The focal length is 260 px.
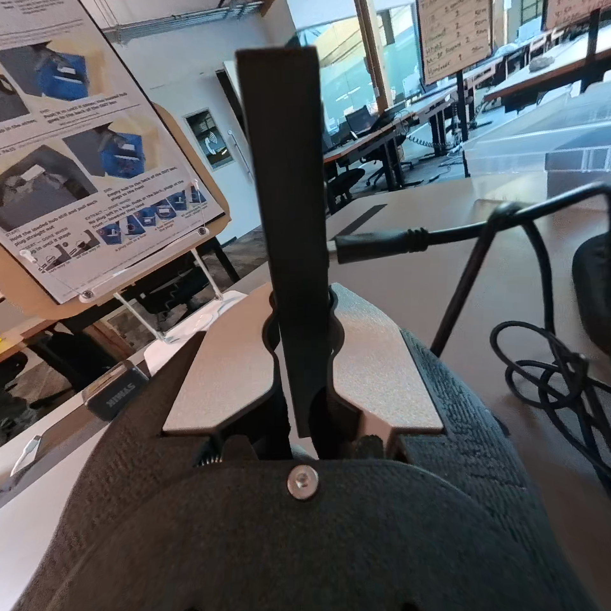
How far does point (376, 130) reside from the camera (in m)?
2.463

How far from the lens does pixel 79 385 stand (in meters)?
1.652

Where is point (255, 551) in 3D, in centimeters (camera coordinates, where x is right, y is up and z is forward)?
(-0.8, -3.9, 4.1)

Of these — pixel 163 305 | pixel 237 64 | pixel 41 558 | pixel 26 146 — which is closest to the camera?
pixel 237 64

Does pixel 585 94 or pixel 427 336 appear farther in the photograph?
pixel 585 94

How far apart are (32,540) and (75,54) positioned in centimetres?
61.8

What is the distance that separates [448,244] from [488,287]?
0.129 metres

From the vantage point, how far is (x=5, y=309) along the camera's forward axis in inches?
90.59

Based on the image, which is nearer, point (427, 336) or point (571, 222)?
point (427, 336)

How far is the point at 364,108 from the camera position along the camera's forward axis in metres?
3.597

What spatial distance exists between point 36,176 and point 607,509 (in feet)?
2.089

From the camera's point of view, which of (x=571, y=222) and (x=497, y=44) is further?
(x=497, y=44)

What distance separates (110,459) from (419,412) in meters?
0.073

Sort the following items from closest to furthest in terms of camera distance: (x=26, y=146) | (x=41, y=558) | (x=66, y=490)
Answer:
(x=41, y=558) → (x=66, y=490) → (x=26, y=146)

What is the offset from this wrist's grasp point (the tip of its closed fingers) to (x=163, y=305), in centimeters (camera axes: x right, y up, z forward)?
(-91.0, -0.7, 150.0)

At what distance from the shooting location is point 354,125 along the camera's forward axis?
3.563 metres

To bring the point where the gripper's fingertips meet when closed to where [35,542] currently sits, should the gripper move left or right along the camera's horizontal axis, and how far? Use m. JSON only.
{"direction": "left", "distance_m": 0.273}

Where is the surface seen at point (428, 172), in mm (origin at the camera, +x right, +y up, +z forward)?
(1575, 1693, 3274)

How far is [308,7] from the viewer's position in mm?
4212

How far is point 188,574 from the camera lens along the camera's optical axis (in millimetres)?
39

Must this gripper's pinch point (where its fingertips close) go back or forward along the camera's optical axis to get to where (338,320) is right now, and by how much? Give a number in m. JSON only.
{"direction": "back", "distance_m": 0.045}

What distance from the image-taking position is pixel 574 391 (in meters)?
0.157

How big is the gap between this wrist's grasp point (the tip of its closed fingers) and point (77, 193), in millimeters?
430

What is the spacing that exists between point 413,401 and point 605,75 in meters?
1.837

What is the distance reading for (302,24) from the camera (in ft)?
13.833

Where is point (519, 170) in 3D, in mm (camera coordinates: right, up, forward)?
(318, 201, 381)

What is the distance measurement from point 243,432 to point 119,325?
409.9 centimetres
